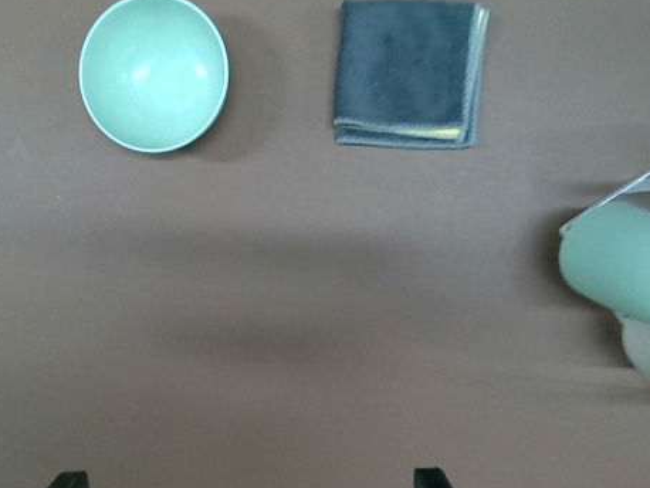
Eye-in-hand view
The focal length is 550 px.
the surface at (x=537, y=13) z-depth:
49 centimetres
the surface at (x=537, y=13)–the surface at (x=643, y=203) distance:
19 centimetres
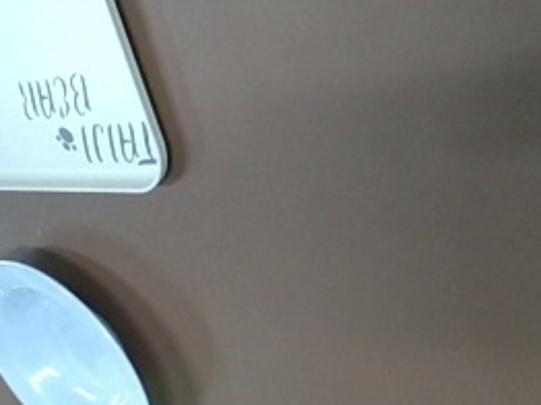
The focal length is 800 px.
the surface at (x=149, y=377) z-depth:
69 centimetres
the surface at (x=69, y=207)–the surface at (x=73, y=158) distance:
6 centimetres
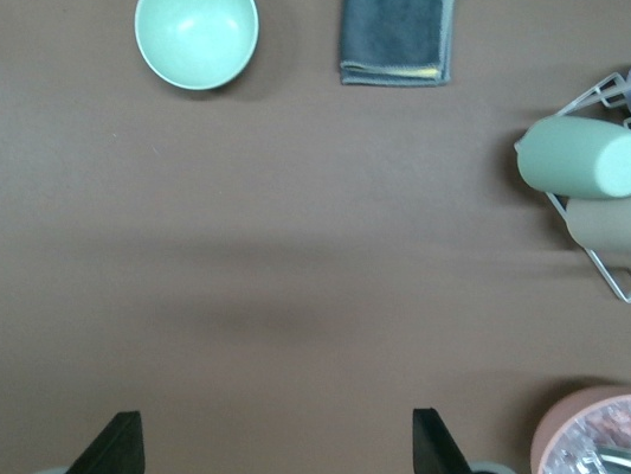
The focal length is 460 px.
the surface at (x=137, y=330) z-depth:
59 centimetres
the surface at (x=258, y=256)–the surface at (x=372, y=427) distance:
26 centimetres
